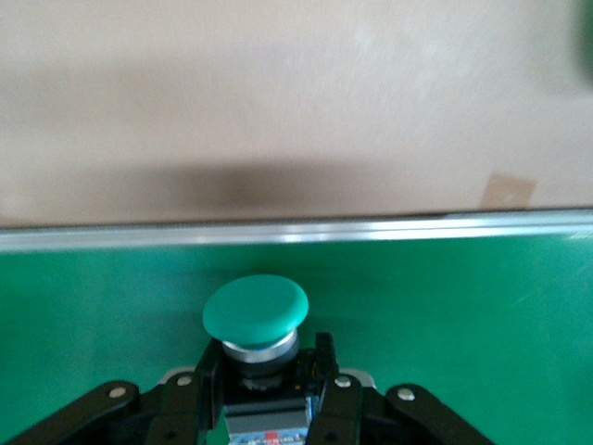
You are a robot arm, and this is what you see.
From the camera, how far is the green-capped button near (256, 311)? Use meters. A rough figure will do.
About 0.13 m from the camera.
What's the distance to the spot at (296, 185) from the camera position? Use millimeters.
226 mm.
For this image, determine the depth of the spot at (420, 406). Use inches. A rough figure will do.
I'd estimate 4 in.
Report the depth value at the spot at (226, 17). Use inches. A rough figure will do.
8 in or so.
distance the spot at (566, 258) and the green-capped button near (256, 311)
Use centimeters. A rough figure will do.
roughly 15 cm
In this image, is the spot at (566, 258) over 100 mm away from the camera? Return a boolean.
True
